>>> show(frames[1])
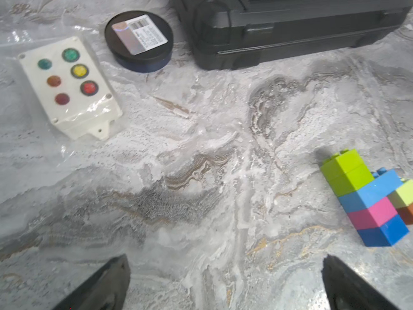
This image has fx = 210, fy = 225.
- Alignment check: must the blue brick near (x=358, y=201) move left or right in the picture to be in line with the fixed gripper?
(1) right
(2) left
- (2) left
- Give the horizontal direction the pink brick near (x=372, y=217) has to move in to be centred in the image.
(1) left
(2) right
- (1) left
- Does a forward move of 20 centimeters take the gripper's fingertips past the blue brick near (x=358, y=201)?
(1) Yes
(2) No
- (1) Yes
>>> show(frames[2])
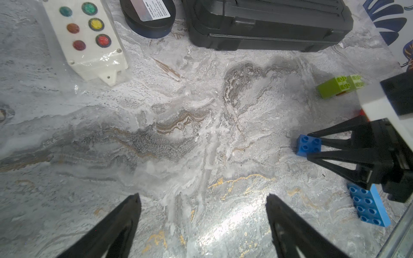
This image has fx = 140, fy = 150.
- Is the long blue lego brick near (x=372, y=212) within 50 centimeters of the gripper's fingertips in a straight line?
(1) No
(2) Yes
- (2) Yes
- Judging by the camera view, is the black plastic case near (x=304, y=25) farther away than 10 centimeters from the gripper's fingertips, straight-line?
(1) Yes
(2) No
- (1) Yes
